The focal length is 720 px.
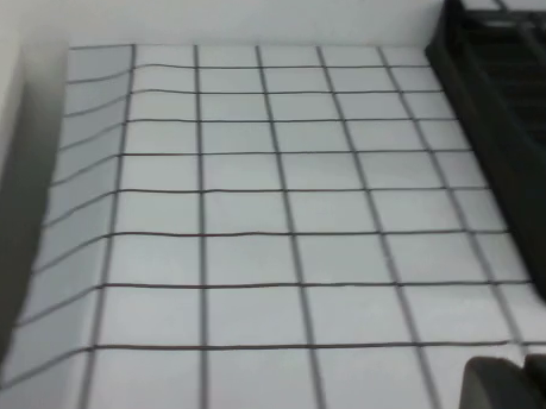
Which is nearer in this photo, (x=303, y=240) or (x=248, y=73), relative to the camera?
(x=303, y=240)

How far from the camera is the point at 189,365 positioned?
287mm

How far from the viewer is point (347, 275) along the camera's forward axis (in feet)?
1.110

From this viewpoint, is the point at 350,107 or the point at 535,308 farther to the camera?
the point at 350,107

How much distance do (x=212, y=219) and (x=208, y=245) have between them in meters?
0.020

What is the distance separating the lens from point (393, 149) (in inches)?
16.85

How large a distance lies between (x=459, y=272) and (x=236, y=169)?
0.132 metres

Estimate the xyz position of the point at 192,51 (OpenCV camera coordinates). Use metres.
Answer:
(-0.057, -0.107, 0.509)

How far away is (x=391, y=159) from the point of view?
0.419 m

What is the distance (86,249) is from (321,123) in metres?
0.175

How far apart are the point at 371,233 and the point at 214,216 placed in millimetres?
79

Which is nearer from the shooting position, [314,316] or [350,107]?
[314,316]

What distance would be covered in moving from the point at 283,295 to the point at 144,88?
0.661ft

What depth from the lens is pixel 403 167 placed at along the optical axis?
0.414 m

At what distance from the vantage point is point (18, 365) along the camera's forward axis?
0.930 ft

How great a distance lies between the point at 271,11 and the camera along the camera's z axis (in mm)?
505

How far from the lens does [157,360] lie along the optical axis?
288mm

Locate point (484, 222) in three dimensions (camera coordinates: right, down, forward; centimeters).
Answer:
(10.9, 1.0, 37.8)

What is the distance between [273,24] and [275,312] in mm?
262

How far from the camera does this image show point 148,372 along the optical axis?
0.283 meters

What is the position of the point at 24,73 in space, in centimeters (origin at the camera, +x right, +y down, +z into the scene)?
(-17.1, -9.1, 49.7)
